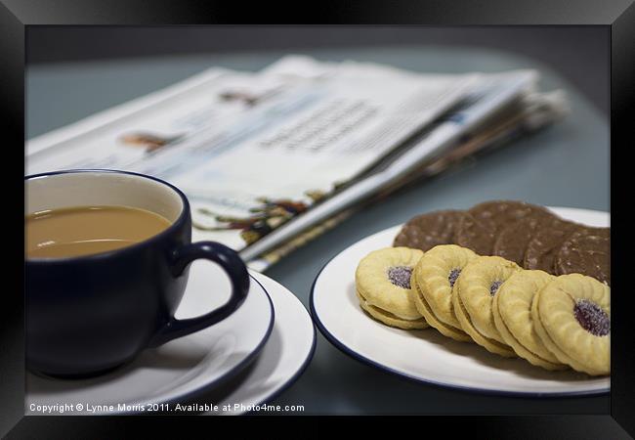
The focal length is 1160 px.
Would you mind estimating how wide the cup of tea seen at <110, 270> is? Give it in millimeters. Close to 104 millimeters.
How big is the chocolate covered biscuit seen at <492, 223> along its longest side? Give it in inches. Probably 2.2 inches.
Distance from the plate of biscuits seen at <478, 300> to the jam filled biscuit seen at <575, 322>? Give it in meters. Close to 0.049 meters.
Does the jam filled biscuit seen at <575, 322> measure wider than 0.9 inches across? yes
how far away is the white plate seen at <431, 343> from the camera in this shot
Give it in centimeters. About 60.8 centimeters from the camera.
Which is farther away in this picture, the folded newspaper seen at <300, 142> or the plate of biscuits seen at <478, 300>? I think the folded newspaper.
